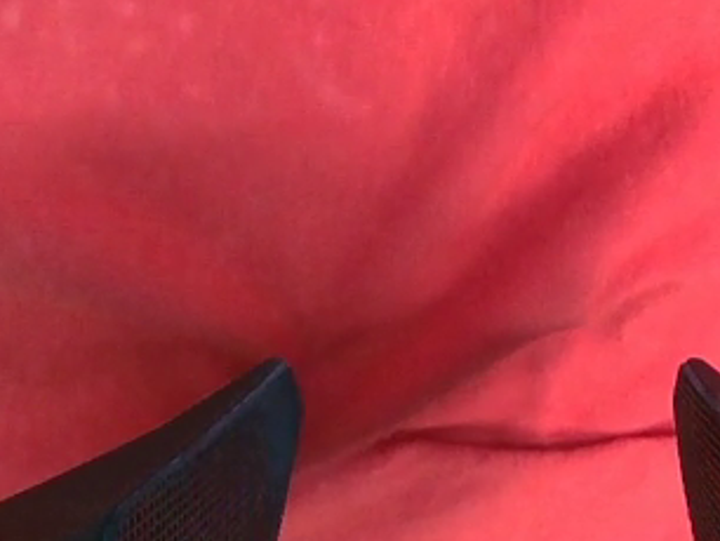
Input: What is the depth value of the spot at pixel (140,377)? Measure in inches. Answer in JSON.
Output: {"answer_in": 6.1}
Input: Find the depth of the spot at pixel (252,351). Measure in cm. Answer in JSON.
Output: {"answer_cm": 15.7}
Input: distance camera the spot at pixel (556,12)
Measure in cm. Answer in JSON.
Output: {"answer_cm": 14.5}
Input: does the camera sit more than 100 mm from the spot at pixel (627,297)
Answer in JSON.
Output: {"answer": true}
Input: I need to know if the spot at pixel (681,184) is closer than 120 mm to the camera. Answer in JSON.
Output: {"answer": false}
